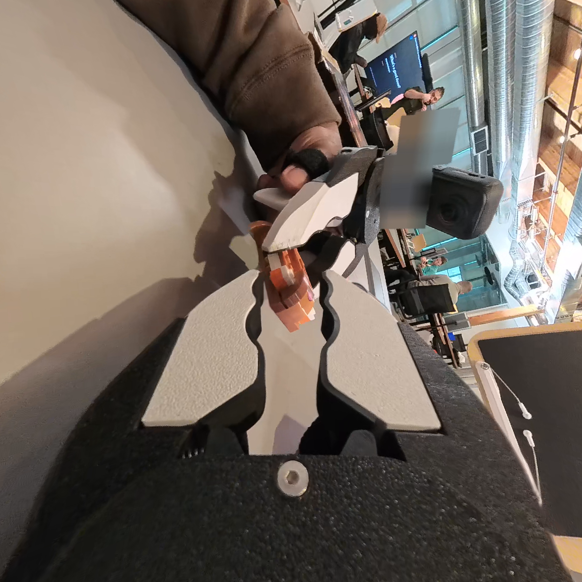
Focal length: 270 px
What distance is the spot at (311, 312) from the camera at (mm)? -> 173 millimeters
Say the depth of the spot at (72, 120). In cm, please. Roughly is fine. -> 14 centimeters
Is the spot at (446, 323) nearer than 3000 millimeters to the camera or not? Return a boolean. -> false
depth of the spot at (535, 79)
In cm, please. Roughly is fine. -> 377 centimeters
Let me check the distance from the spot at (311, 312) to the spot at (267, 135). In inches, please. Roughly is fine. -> 7 inches
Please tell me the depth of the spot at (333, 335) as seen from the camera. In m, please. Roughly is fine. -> 0.09 meters
